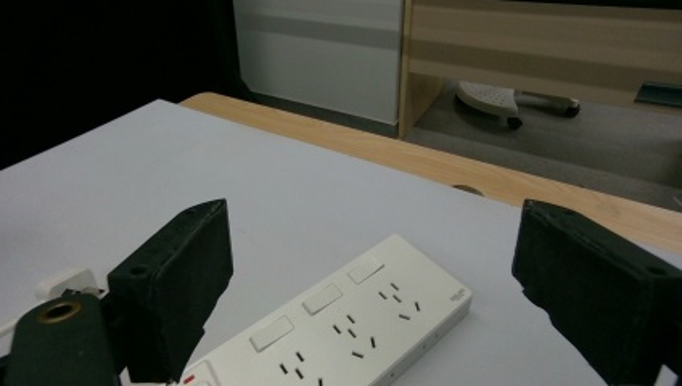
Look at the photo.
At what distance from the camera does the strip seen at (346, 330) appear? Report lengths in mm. The depth is 244mm.
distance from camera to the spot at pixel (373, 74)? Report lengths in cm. I'd say 152.5cm.
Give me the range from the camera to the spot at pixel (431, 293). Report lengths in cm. Depth: 26.5cm.
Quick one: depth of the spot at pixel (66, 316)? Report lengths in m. It's about 0.060m away.
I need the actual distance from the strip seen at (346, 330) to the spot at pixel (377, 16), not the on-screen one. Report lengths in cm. Estimated: 139.3cm.
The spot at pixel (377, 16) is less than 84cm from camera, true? No
